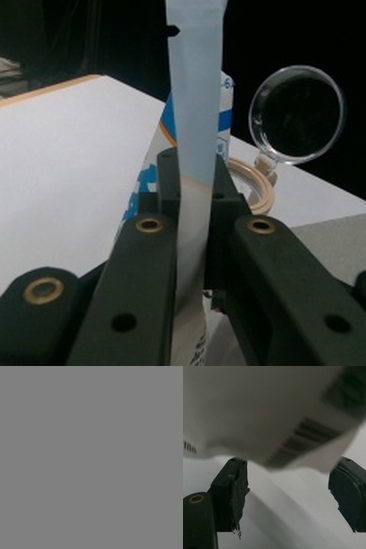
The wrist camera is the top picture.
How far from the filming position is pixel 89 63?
156.4cm

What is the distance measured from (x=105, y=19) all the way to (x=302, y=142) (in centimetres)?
140.9

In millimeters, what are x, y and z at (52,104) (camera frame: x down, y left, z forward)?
(-120, 199, 492)

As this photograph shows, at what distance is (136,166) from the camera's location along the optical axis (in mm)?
419

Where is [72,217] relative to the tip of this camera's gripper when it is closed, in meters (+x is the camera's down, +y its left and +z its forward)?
(0.039, 0.110, 0.221)

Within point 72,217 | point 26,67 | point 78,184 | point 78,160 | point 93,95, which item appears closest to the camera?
point 72,217

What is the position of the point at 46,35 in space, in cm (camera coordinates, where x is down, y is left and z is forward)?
(-77.1, 71.5, 168.7)

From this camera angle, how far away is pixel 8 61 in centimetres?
204.7

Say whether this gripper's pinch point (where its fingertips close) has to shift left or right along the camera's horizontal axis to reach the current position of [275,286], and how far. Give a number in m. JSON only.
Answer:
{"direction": "right", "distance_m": 0.018}

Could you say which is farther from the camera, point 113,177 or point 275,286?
point 113,177

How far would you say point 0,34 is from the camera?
173.5cm

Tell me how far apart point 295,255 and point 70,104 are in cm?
49.6

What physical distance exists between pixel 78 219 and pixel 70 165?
89mm

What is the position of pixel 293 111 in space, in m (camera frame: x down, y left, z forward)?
(-0.062, -0.095, 0.292)

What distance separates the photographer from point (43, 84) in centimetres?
186.4

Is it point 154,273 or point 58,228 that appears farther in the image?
point 58,228

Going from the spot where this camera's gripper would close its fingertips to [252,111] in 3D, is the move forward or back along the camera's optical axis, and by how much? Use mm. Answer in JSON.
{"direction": "forward", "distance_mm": 192}

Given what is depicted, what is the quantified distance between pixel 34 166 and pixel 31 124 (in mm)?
94

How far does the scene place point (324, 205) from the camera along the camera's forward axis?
451 millimetres

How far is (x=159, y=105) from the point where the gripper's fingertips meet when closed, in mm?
482

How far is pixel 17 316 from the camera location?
2.08 inches

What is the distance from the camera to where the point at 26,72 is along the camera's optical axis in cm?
194.0

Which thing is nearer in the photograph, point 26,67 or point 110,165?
point 110,165

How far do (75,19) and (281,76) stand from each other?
5.245ft

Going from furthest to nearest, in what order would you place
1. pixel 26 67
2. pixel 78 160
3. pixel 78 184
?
pixel 26 67 > pixel 78 160 > pixel 78 184

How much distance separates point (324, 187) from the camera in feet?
1.593

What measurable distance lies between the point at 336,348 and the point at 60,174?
0.365 m
